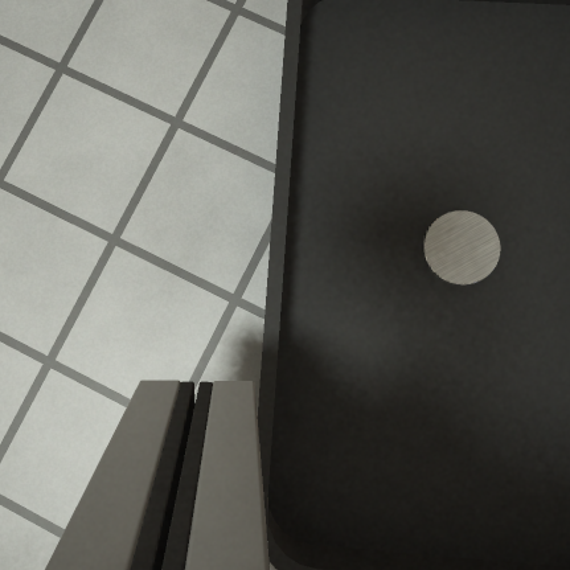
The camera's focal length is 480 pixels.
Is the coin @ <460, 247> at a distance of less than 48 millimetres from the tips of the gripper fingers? Nope
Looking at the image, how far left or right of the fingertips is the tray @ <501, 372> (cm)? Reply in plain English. Centering the tool tip on the tray @ <501, 372> calls for a sideways translation of 8.1 centimetres to the right.
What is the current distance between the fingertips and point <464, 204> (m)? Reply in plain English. From the end effector fingertips to point <464, 204> it is 0.103 metres.
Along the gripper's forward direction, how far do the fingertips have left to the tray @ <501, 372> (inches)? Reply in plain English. Ignoring sideways offset, the tray @ <501, 372> is ahead of the fingertips along the tool axis by 1.7 inches.
